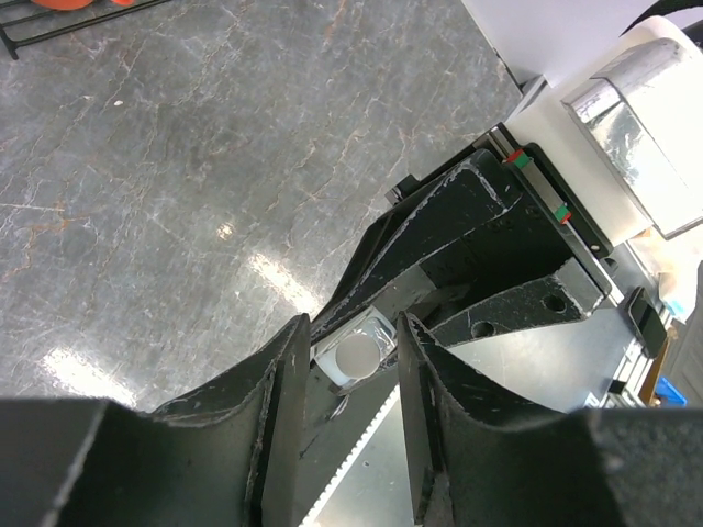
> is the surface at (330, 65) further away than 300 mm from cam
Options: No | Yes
Yes
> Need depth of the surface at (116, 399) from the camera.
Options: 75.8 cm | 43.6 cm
43.6 cm
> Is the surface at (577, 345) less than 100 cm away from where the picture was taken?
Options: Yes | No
Yes
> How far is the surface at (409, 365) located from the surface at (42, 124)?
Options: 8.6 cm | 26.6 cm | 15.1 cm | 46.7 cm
46.7 cm
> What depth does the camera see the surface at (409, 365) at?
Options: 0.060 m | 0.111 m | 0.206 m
0.111 m
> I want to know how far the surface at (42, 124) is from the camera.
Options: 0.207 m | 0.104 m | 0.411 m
0.411 m
